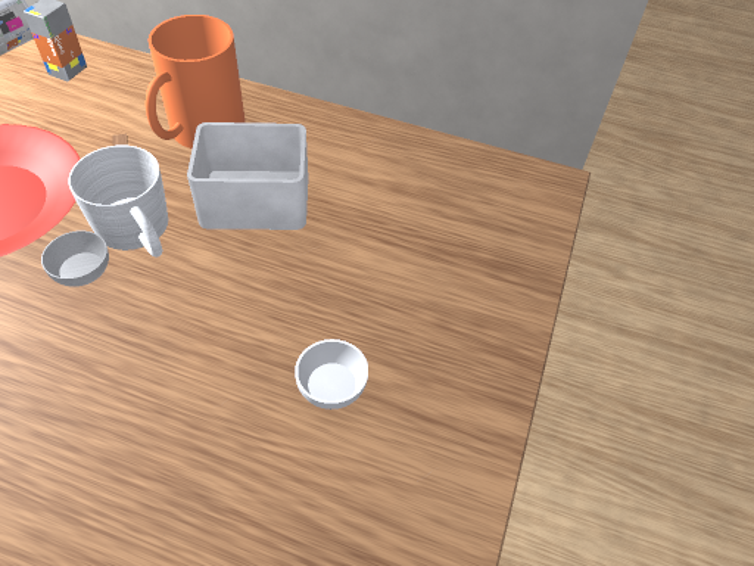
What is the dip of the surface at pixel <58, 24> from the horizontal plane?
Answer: About 90°
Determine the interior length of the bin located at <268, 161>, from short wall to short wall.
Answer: About 9.9 cm
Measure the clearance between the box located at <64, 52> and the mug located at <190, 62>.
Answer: About 14.7 cm
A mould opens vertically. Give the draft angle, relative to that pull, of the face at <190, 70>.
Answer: About 1°
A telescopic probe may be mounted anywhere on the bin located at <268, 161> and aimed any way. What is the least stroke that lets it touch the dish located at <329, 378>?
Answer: About 15.0 cm
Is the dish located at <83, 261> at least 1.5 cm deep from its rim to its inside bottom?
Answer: Yep
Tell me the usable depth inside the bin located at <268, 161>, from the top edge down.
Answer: About 6.1 cm
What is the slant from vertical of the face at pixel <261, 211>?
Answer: About 0°
